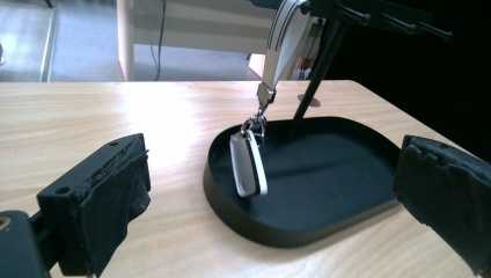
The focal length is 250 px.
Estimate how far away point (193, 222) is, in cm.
22.4
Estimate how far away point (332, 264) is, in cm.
22.5
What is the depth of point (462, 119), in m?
1.040
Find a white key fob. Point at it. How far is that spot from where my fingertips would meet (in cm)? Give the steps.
Where the fingertips would meet: pixel (266, 155), depth ~ 11.4 cm
White key fob: pixel (249, 176), depth ~ 24.2 cm
Forward = object depth - fingertip depth = 24.2 - 11.4 = 12.8 cm
Right of the fingertips ~ -0.6 cm
Down from the fingertips ~ 2.9 cm
Distance = sqrt(forward**2 + right**2 + down**2) = sqrt(12.8**2 + (-0.6)**2 + 2.9**2) = 13.1 cm
